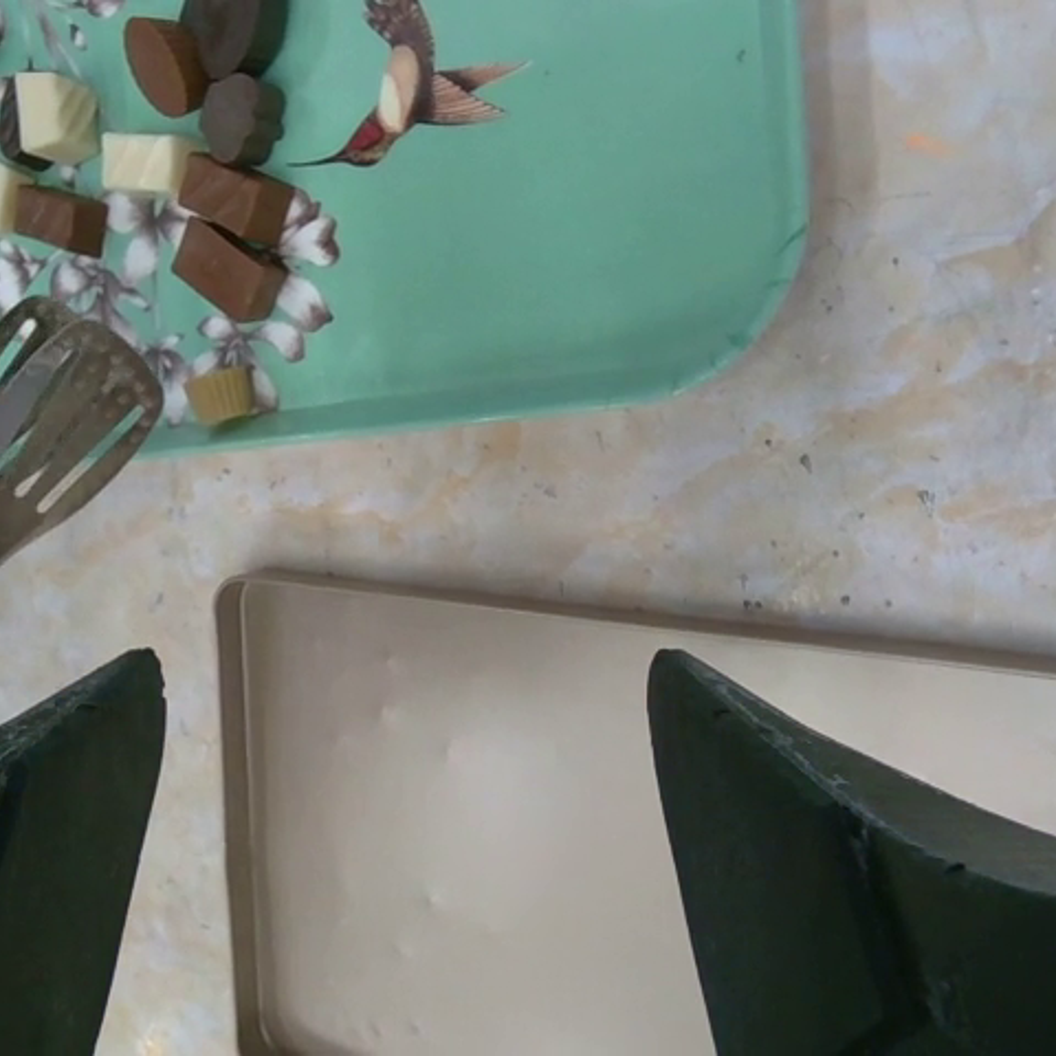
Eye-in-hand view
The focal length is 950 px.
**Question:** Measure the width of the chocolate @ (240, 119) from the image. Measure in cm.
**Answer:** 2.6 centimetres.

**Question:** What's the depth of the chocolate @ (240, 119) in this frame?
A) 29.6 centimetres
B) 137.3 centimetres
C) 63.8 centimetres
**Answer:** A

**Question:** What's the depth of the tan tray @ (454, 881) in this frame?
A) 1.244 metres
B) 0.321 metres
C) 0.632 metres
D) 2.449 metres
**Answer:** B

